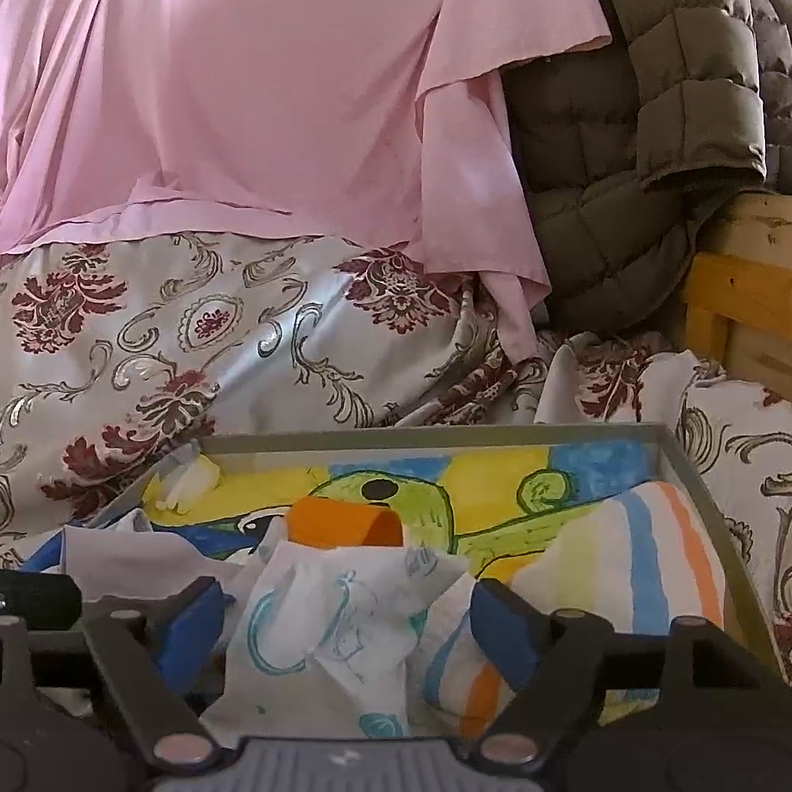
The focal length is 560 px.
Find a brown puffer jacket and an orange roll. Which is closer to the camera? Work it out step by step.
Brown puffer jacket: pixel (662, 106), depth: about 36.4 cm
Orange roll: pixel (348, 524), depth: about 22.6 cm
Compare the depths: 22.6 < 36.4
Closer: orange roll
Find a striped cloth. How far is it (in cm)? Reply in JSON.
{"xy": [632, 555], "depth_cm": 14.8}
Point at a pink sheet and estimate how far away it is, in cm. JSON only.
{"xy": [221, 98], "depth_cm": 74.8}
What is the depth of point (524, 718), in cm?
6.1
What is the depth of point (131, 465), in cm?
39.6
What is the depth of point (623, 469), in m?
0.320
